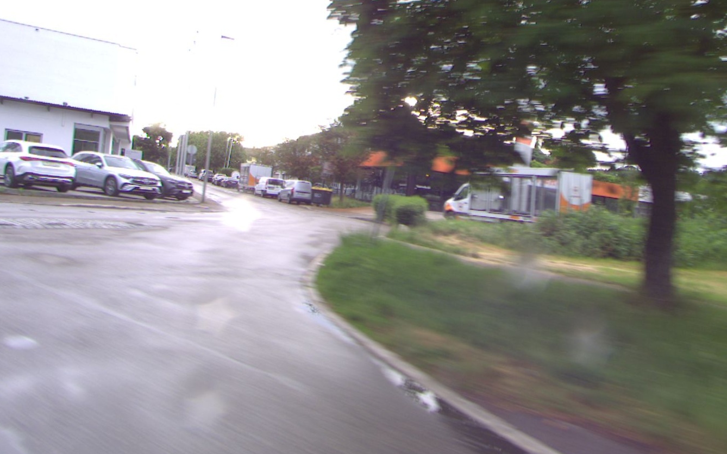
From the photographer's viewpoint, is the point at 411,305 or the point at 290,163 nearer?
the point at 411,305

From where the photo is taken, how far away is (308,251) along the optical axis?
41.9 feet

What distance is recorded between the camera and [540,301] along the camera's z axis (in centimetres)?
708

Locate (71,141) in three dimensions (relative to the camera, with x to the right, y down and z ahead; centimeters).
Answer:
(-2407, -687, 4633)

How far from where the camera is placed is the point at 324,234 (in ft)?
58.0

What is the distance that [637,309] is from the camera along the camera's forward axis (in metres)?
7.80

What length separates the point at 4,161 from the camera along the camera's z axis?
19.8 m

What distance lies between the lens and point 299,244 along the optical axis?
1423 cm

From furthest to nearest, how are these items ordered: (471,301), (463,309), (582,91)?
(471,301) → (463,309) → (582,91)

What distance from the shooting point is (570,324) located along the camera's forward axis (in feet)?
20.8

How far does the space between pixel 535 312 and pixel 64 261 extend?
6.93 meters

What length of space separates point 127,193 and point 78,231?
32.8 feet

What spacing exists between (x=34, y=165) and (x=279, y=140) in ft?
107

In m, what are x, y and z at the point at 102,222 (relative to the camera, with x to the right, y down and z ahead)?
(-6.71, -0.11, 14.44)

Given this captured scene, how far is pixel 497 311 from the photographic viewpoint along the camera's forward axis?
267 inches

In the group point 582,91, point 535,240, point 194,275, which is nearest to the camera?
point 582,91

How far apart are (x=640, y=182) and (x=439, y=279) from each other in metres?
3.88

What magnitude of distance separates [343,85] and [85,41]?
1787 inches

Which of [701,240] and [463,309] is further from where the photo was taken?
[701,240]

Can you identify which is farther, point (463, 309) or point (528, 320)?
point (463, 309)

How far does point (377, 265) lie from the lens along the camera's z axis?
976cm

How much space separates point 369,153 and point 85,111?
150ft

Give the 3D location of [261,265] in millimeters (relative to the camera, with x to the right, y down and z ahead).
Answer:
(-1882, 686, 10251)
